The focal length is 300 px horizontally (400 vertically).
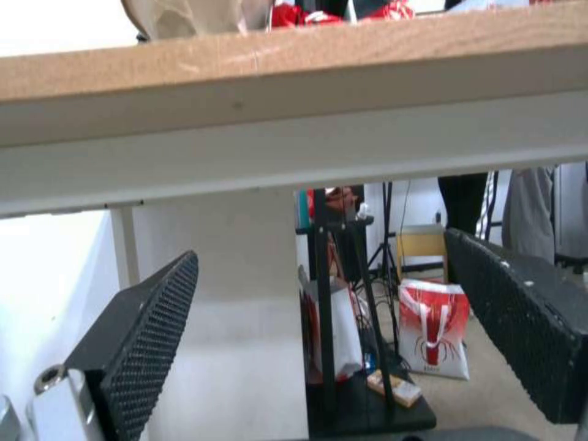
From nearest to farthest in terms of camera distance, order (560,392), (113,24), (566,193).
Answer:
(560,392), (113,24), (566,193)

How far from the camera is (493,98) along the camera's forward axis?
0.282 meters

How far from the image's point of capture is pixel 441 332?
4.227 feet

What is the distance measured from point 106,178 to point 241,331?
25.36 inches

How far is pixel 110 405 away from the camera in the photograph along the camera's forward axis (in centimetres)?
6.5

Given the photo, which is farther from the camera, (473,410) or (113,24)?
(473,410)

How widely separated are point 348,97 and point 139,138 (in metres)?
0.197

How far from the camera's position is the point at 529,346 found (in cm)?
7.9

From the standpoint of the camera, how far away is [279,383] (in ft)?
2.918

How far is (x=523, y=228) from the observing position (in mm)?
1961

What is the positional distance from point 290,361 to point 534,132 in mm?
745

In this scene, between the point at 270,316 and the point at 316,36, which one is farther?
the point at 270,316

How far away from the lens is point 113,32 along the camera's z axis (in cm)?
82.6

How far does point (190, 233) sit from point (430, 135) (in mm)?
709

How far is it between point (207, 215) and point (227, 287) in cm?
16.5

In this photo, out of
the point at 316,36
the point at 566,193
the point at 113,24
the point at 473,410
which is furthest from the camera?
the point at 566,193

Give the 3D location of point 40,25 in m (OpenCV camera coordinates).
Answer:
(-0.708, -0.417, 0.817)

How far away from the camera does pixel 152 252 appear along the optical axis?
849 mm

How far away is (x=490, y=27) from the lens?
7.26 inches

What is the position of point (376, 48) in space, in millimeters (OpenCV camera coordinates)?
(50, -82, 185)

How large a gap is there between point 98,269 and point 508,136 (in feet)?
3.184

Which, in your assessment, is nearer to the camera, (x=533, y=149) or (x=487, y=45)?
(x=487, y=45)

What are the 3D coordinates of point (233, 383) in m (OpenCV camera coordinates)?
(-0.184, 0.350, 0.885)
